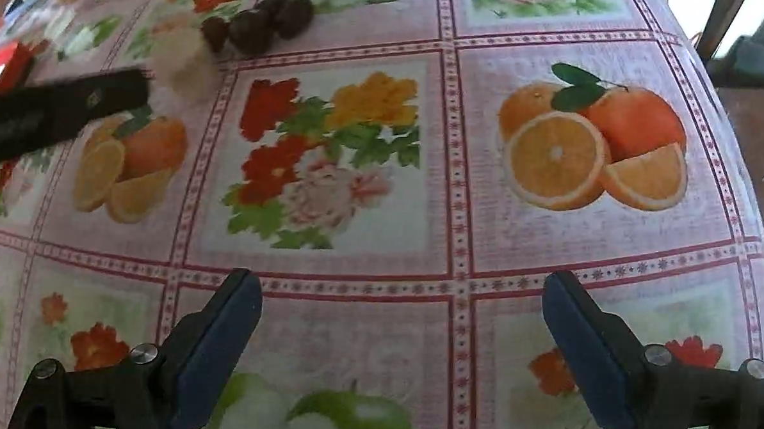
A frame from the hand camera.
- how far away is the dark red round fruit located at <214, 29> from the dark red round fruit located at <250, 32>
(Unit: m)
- 0.023 m.
